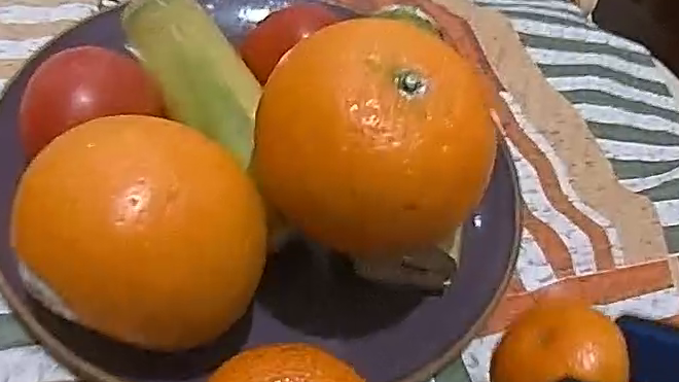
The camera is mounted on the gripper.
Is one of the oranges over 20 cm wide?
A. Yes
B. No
B
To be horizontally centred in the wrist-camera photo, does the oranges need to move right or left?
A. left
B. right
B
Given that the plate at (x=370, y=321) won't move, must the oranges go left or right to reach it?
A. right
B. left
A
